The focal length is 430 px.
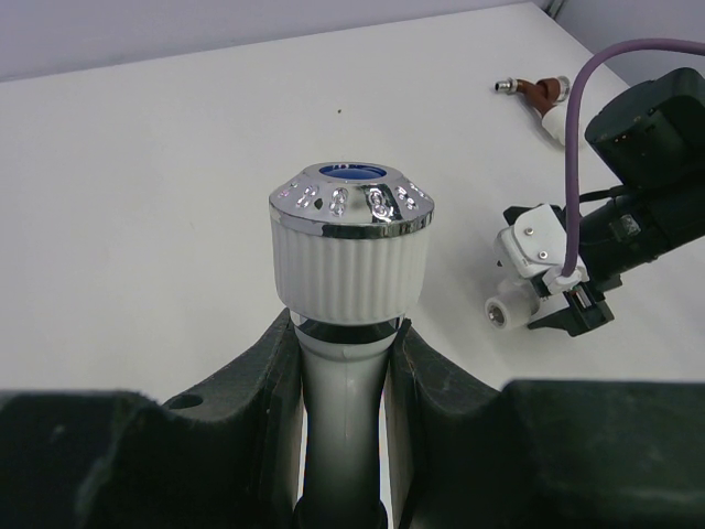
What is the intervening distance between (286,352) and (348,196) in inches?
1.58

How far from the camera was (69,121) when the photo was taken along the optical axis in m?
0.507

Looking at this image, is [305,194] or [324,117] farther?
[324,117]

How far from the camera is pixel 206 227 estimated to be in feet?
1.506

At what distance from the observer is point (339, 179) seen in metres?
0.094

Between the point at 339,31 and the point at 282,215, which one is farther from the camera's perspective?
the point at 339,31

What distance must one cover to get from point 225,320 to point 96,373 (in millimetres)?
115

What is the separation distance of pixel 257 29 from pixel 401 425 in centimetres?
68.1

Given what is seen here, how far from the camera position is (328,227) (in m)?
0.086

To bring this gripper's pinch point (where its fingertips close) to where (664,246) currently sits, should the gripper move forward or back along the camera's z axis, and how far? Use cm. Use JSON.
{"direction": "forward", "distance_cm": 16.5}

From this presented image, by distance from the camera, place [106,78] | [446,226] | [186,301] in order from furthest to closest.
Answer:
1. [106,78]
2. [446,226]
3. [186,301]

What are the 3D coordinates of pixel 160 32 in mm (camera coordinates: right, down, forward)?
(-258, -312, 569)

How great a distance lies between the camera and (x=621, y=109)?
0.944ft

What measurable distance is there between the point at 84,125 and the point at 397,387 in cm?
56.5

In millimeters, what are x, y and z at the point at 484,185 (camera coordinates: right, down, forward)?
(167, -104, 554)

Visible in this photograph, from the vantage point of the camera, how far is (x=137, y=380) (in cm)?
36.9

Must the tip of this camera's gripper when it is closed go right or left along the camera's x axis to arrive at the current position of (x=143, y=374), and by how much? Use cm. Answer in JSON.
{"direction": "left", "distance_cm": 17.9}

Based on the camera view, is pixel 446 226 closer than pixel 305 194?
No

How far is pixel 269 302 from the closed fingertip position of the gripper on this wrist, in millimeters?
288

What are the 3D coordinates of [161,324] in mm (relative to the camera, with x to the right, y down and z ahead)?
(-178, 53, 397)

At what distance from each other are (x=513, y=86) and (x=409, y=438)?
2.272ft

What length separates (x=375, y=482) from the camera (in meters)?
0.115

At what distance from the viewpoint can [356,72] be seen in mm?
638

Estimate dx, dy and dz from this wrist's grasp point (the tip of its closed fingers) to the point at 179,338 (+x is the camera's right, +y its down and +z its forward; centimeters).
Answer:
(-15.6, 4.7, 24.4)

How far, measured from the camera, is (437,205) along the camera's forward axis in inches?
20.68

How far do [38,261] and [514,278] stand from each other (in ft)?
1.419

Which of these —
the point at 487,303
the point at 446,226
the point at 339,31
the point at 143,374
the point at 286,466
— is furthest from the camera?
the point at 339,31
